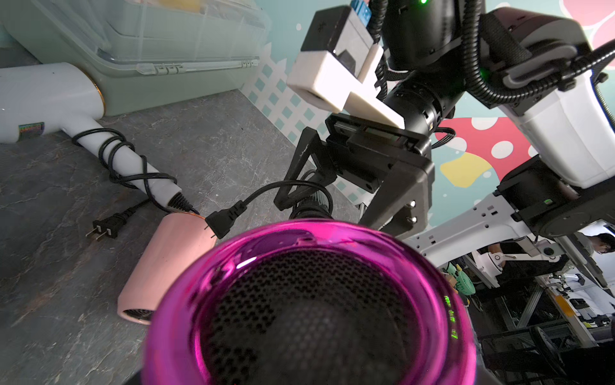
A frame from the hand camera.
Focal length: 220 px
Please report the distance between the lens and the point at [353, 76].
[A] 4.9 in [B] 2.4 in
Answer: [A] 4.9 in
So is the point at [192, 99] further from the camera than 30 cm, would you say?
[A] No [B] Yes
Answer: [B] Yes
